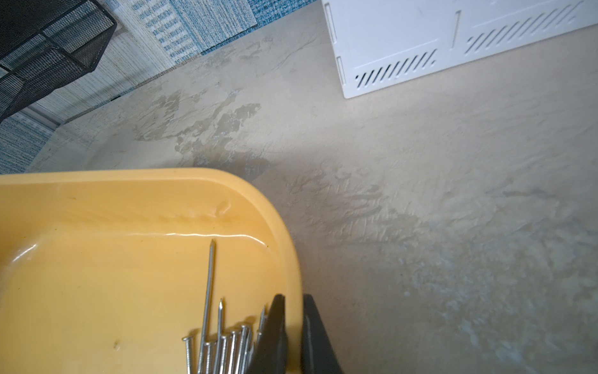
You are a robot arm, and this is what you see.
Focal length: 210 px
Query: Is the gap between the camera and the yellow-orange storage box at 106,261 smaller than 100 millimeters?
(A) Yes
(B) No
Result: B
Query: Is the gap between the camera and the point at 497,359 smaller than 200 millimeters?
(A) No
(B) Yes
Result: B
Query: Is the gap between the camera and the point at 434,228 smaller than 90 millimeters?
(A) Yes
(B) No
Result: B
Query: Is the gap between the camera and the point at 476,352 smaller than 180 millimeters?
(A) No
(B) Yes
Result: B
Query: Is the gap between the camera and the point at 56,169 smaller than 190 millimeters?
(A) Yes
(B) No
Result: B
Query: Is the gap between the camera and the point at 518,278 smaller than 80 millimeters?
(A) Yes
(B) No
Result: B
